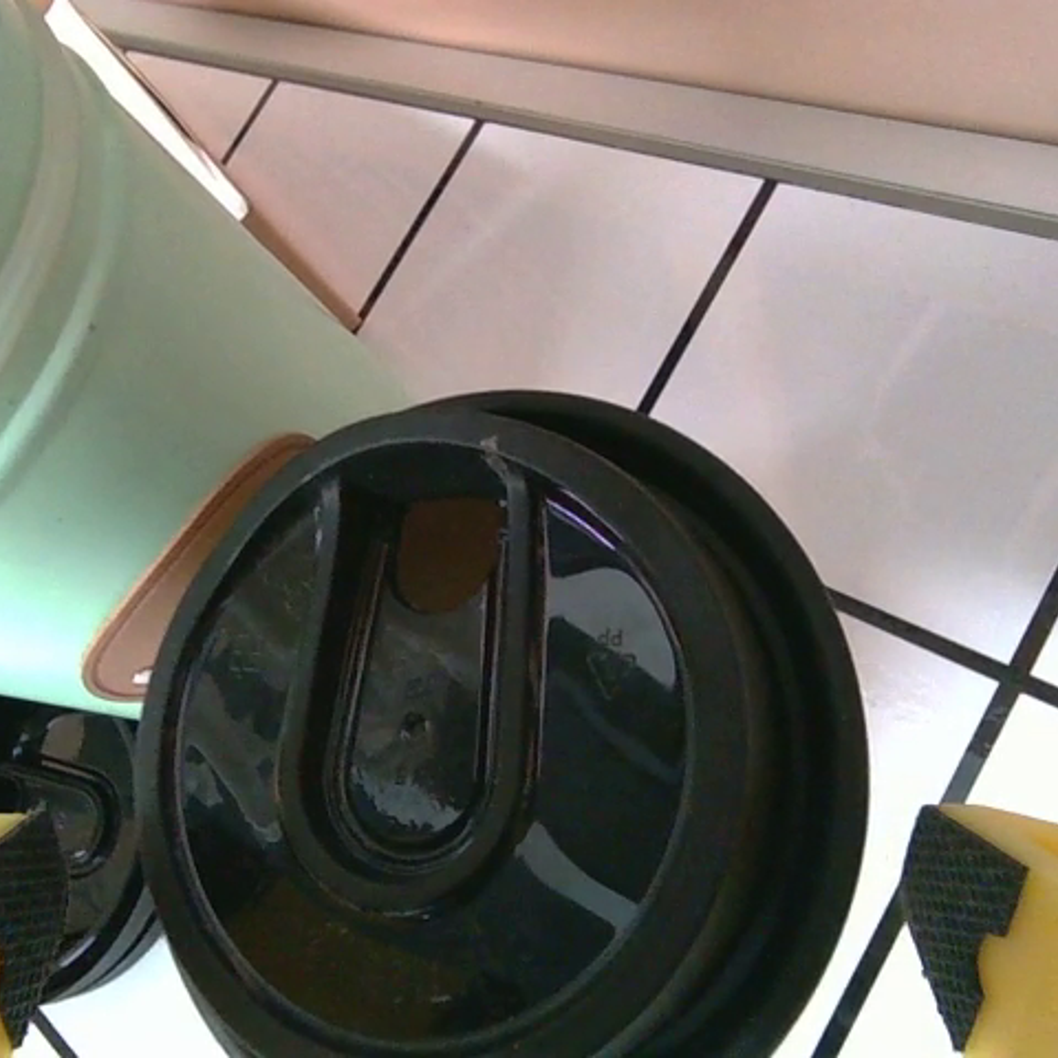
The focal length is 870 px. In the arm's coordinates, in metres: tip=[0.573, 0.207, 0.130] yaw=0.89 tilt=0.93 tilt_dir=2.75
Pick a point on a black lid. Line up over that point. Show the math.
Black lid: at (486, 726)
Where the gripper would land: (481, 859)
Error right in the image ≈ 0.004 m
Error up in the image ≈ 0.012 m
Image right, in the arm's axes = (cos(yaw), sin(yaw)) = (cos(0.89), sin(0.89)) = (0.629, 0.777)
Image up, in the arm's axes = (-sin(yaw), cos(yaw)) = (-0.777, 0.629)
Move = error right * image right + error up * image up = 0.004 * (0.629, 0.777) + 0.012 * (-0.777, 0.629) = (-0.007, 0.011) m
Goal = tip + move = (0.573, 0.207) + (-0.007, 0.011) = (0.566, 0.218) m
Distance to move = sqrt((-0.007)^2 + 0.011^2) = 0.013 m
Lined up already (within 0.02 m)? 0.013 < 0.02, so yes
